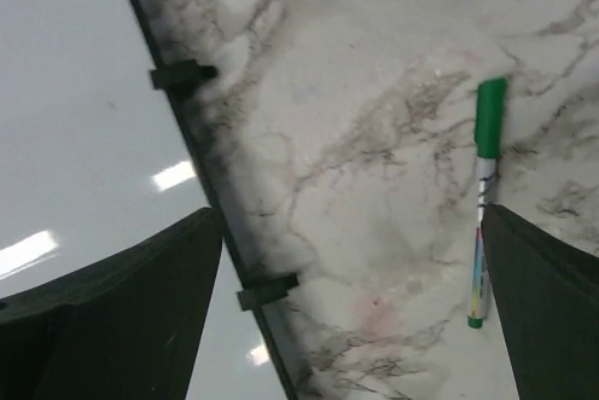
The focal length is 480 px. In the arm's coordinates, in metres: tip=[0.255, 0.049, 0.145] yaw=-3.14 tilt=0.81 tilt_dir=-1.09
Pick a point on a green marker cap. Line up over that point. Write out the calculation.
Green marker cap: at (492, 91)
Where the gripper would land: (463, 151)
Error right in the image ≈ 0.017 m
Error up in the image ≈ 0.034 m
Image right, in the arm's axes = (cos(yaw), sin(yaw)) = (cos(-3.14), sin(-3.14)) = (-1.000, -0.002)
Image up, in the arm's axes = (-sin(yaw), cos(yaw)) = (0.002, -1.000)
Move = error right * image right + error up * image up = 0.017 * (-1.000, -0.002) + 0.034 * (0.002, -1.000) = (-0.017, -0.034) m
Target = tip + move = (0.255, 0.049) + (-0.017, -0.034) = (0.238, 0.015) m
Length of the move = sqrt((-0.017)^2 + (-0.034)^2) = 0.038 m
Lined up before the move (within 0.02 m)? 0.038 >= 0.02, so no
